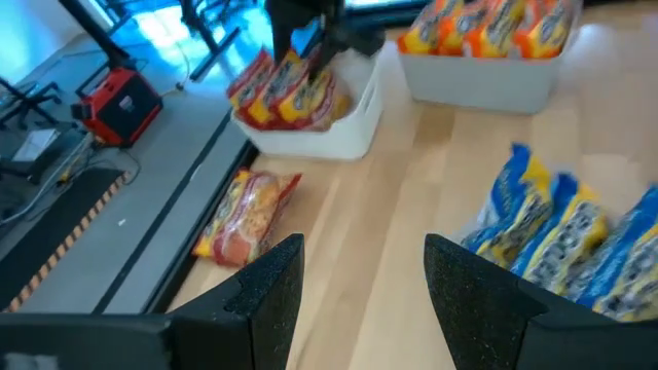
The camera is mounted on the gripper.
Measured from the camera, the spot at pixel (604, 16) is 0.480 meters away.
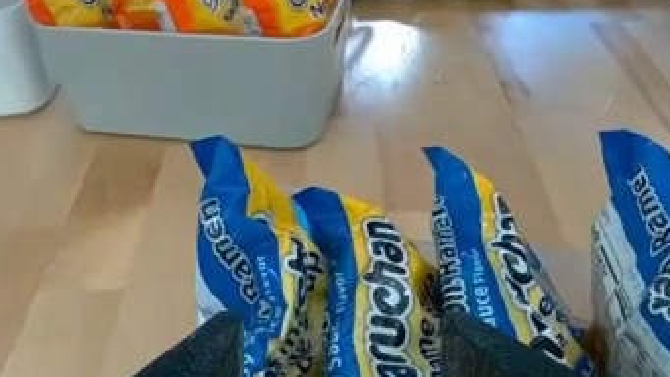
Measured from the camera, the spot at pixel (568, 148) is 0.419 meters away.
